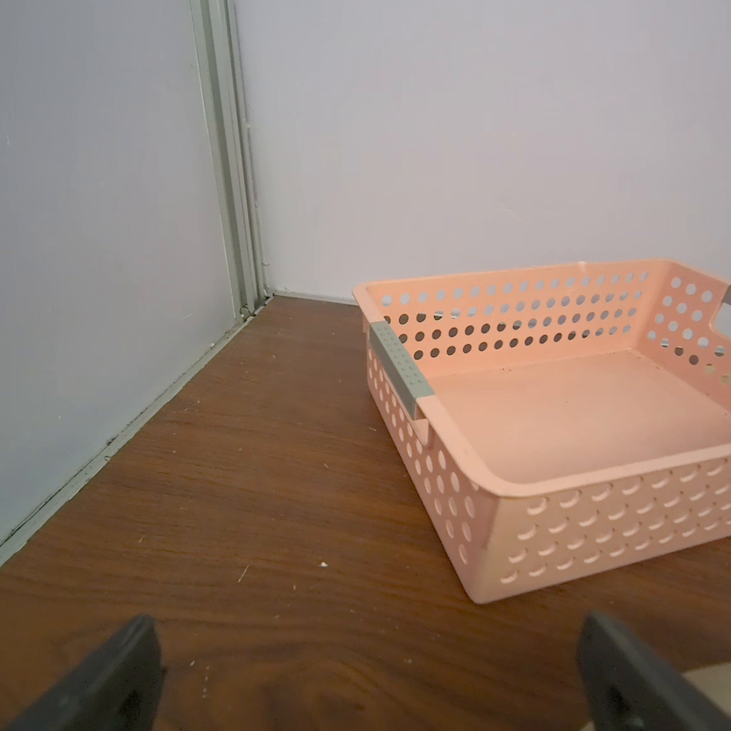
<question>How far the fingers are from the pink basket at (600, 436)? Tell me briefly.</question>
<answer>The gap is 10.9 inches.</answer>
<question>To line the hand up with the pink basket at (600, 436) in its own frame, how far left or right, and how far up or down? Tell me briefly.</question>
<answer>Move 6.8 inches to the right and 3.3 inches down.</answer>
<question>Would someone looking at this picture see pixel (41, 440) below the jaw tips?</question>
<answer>No.</answer>
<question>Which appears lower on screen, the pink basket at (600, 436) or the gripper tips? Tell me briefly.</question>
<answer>The gripper tips are lower in the picture.</answer>
